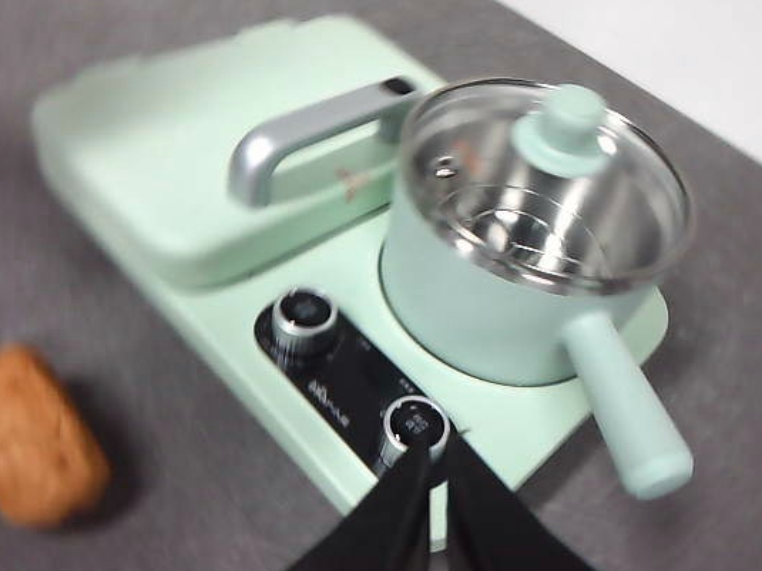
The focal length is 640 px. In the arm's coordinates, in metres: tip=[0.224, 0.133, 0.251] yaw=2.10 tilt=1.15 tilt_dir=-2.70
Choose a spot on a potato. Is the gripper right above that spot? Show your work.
Potato: at (30, 436)
Going straight down, the gripper lands: below the image
Offset right in the image ~ -0.152 m
Offset up in the image ~ 0.097 m
Image right, in the arm's axes = (cos(yaw), sin(yaw)) = (cos(2.10), sin(2.10)) = (-0.505, 0.863)
Image up, in the arm's axes = (-sin(yaw), cos(yaw)) = (-0.863, -0.505)
Move = offset right * image right + offset up * image up = -0.152 * (-0.505, 0.863) + 0.097 * (-0.863, -0.505) = (-0.007, -0.180) m
Goal = tip + move = (0.224, 0.133) + (-0.007, -0.180) = (0.217, -0.047) m
Length of the move = sqrt((-0.007)**2 + (-0.180)**2) = 0.180 m
Lined up (within 0.02 m)? 0.180 >= 0.02, so no
